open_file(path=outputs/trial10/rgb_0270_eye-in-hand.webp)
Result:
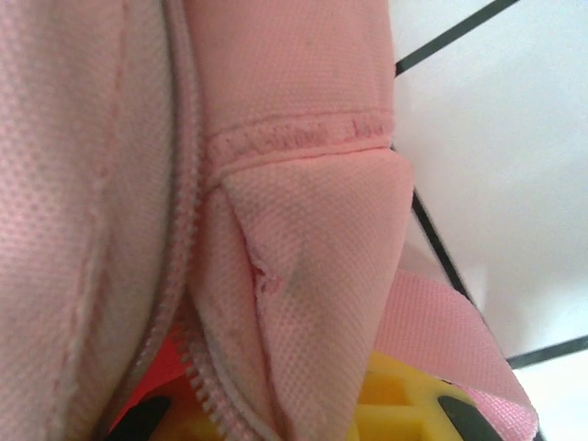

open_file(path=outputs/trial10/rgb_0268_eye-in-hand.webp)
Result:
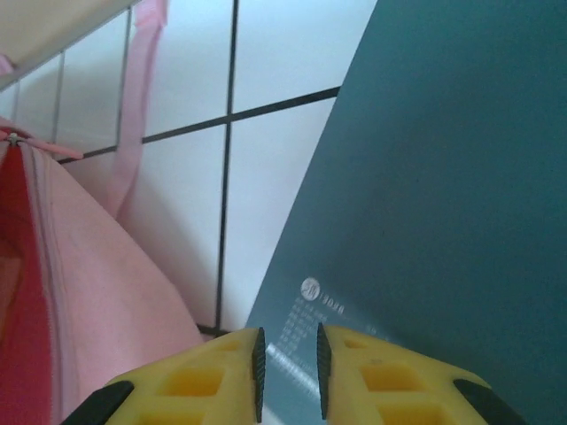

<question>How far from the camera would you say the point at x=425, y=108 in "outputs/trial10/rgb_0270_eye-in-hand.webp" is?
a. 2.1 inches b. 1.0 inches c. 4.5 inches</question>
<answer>c</answer>
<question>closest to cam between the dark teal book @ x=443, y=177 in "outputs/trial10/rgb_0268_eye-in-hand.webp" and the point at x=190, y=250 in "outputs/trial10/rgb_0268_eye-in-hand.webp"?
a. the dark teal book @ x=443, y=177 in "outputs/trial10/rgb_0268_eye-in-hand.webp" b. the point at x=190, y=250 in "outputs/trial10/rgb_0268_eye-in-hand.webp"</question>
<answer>a</answer>
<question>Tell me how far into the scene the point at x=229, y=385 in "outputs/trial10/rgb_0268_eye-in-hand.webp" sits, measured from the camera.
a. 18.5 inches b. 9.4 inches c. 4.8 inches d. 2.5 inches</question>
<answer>d</answer>
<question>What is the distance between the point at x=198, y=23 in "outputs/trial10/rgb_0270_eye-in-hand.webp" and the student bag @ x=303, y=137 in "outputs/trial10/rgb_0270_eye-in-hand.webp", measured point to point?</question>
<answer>1.0 inches.</answer>
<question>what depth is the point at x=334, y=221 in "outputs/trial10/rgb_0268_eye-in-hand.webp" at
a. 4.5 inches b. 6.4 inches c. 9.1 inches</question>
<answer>a</answer>
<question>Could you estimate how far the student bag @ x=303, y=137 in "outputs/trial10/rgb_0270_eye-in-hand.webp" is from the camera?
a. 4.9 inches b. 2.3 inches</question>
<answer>b</answer>
